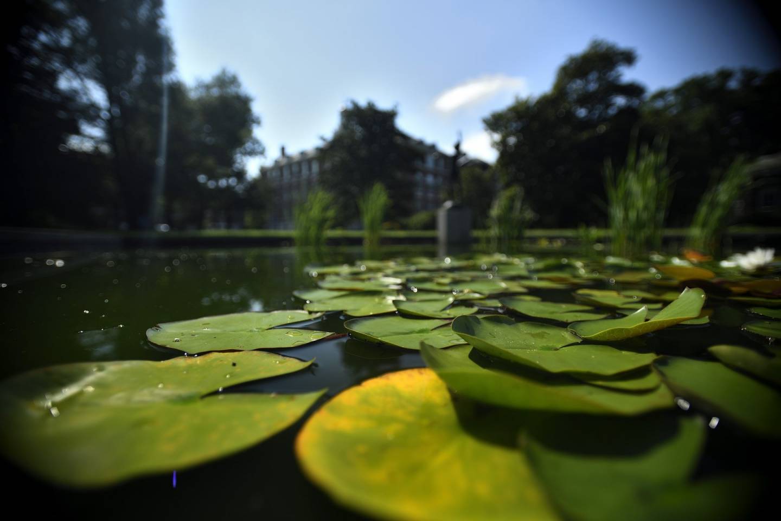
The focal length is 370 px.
Input: Depth of the white water lily flower seen at (750, 259) minus depth of the green lily pad seen at (537, 387)?
A: 12.2 centimeters B: 22.4 centimeters C: 76.0 centimeters D: 41.3 centimeters
Output: D
Input: does the camera sit more than 49 centimeters from the point at (633, 190)
A: No B: Yes
Output: B
Input: Measure the green lily pad seen at (537, 387) to the white water lily flower seen at (750, 259), straight line.
A: 142.0 centimeters B: 73.2 centimeters
Output: B
